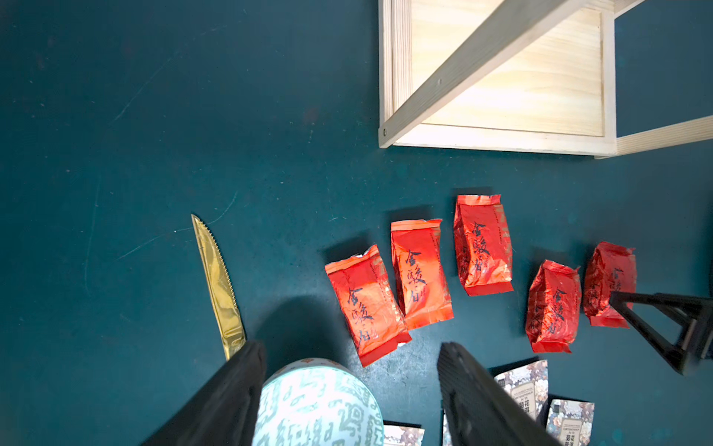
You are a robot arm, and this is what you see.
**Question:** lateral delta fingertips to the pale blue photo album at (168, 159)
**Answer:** The camera can't see the pale blue photo album from here.

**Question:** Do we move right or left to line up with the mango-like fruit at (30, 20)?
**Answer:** There isn't a mango-like fruit in this view.

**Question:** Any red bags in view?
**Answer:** Yes.

